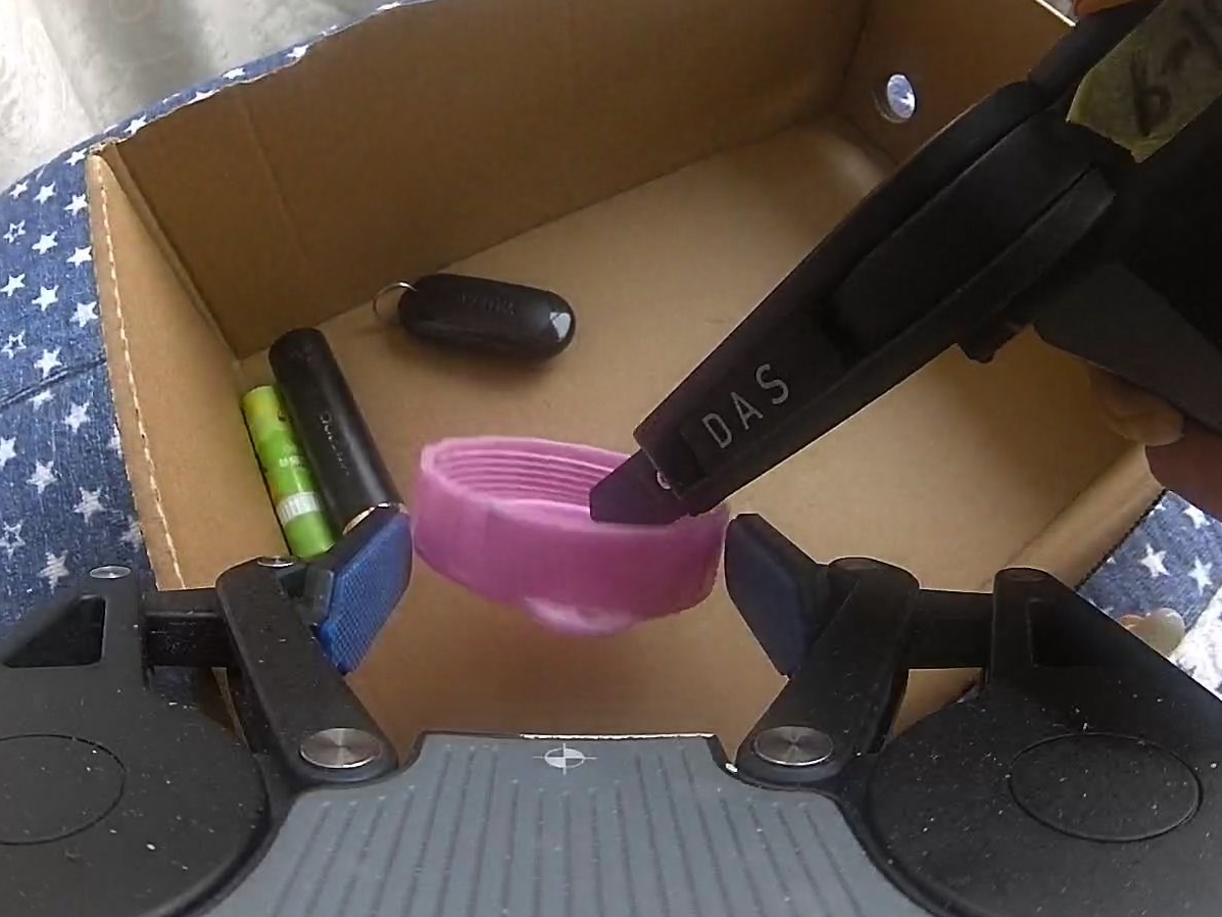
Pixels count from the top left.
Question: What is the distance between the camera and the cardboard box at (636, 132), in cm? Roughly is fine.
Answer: Roughly 29 cm from the viewpoint.

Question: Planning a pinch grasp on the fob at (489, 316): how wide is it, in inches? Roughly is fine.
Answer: About 1 in.

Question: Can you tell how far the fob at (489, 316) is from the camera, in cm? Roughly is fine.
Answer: Estimated at 26 cm.

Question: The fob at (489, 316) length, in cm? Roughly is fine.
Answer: Maybe 6 cm.

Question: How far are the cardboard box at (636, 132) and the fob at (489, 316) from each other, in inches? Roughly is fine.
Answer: Roughly 4 in.

